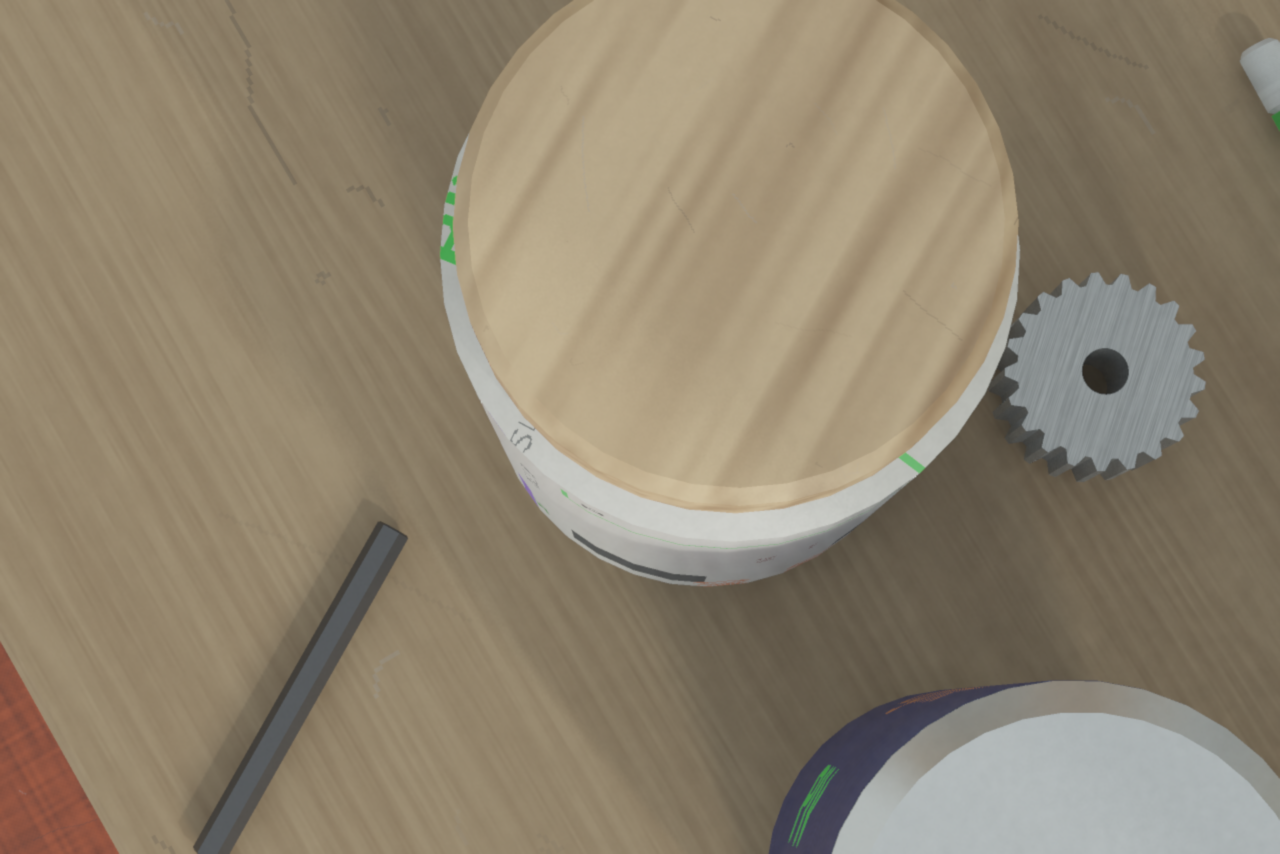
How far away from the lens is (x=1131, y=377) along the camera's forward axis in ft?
1.330

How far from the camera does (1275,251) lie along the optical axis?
0.428 meters

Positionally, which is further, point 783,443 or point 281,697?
point 281,697

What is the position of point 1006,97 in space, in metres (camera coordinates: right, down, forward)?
(0.066, -0.060, 0.431)

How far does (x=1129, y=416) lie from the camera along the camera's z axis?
405mm

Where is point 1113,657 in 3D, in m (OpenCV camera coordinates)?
(0.083, 0.041, 0.419)

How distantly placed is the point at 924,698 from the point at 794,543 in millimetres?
52

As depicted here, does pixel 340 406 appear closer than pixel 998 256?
No

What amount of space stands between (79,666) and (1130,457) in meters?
0.186

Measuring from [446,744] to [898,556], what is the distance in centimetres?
8.6

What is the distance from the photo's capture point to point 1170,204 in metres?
0.429

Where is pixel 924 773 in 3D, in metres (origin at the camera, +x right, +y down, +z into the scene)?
(0.035, 0.043, 0.296)

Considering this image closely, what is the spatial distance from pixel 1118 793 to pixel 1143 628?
128 mm

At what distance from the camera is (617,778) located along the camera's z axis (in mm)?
416

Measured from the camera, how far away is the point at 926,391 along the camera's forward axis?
0.290 m

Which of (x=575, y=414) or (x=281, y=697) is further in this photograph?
(x=281, y=697)

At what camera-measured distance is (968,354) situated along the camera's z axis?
29.0 centimetres

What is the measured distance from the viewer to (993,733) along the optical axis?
29.6cm

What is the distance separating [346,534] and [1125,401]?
0.138 metres

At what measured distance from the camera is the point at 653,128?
11.56 inches

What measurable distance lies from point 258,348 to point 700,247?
15.4 cm
